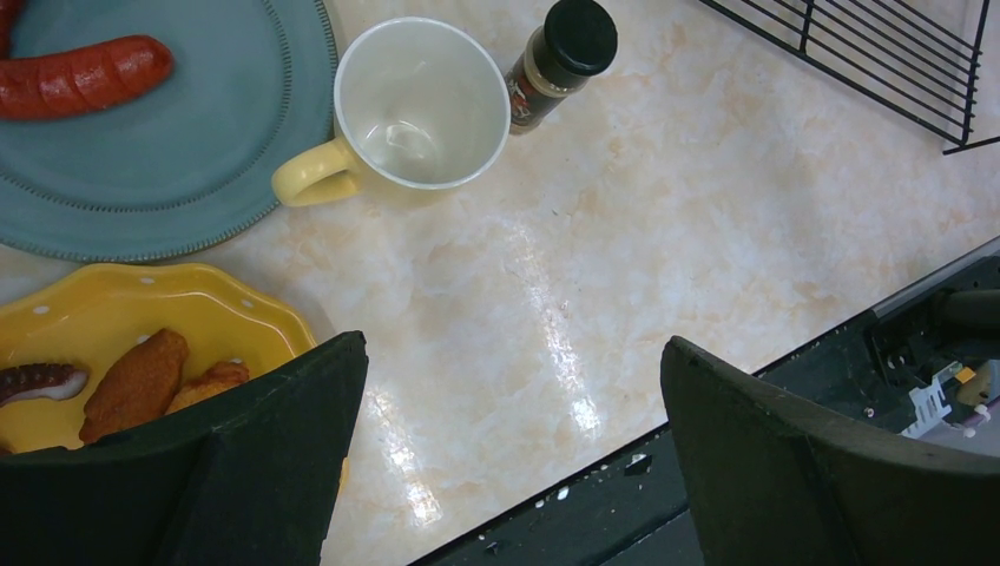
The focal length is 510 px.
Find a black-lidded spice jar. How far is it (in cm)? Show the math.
Location: (571, 50)
Opposite edges: (529, 42), (577, 91)
Size in pixels = √((577 - 529)² + (91 - 42)²) = 69 px
Actual size ≈ 3.6 cm
Depth = focal length × actual size / size in pixels = 510 × 3.6 / 69 = 26.6 cm
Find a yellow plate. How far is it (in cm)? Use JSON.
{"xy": [81, 321], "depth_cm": 26.2}
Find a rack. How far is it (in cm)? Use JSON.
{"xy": [880, 44], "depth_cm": 47.6}
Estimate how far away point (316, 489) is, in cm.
11.4
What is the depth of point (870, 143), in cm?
46.9
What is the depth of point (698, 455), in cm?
11.7
